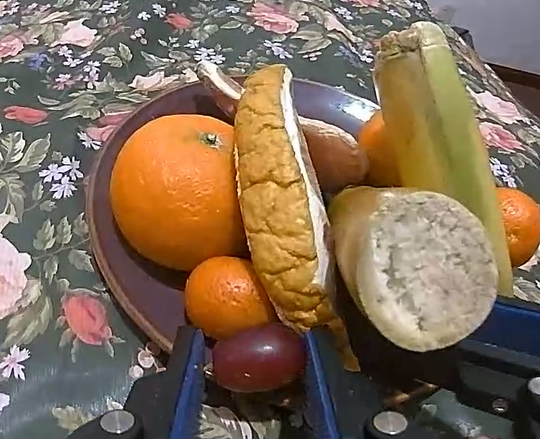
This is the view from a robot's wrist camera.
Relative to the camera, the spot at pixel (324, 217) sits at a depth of 13cm.
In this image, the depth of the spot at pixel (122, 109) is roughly 26cm.
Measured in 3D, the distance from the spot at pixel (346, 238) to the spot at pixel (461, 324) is 4cm.
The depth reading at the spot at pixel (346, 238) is 11cm.
